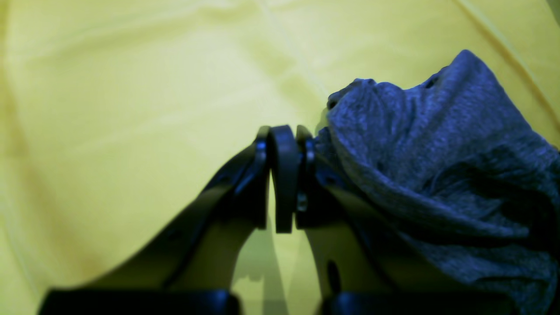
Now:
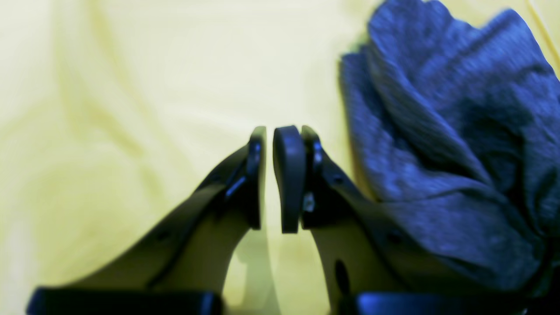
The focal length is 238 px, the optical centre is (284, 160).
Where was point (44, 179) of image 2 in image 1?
out of view
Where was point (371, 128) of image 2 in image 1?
hidden
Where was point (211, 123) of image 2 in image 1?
hidden
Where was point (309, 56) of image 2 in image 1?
hidden
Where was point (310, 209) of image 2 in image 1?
on the gripper
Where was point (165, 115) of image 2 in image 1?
hidden
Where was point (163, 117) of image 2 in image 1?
hidden
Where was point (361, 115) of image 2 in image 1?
hidden
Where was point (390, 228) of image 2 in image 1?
on the gripper
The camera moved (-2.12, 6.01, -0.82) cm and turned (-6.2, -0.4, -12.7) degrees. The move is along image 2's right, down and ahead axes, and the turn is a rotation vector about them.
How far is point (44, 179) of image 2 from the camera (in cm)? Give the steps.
Same point in image 1: out of view, so can't triangulate
Depth ≈ 15.4 cm
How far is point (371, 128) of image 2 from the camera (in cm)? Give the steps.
Same point in image 1: hidden, so can't triangulate
Depth ≈ 17.8 cm
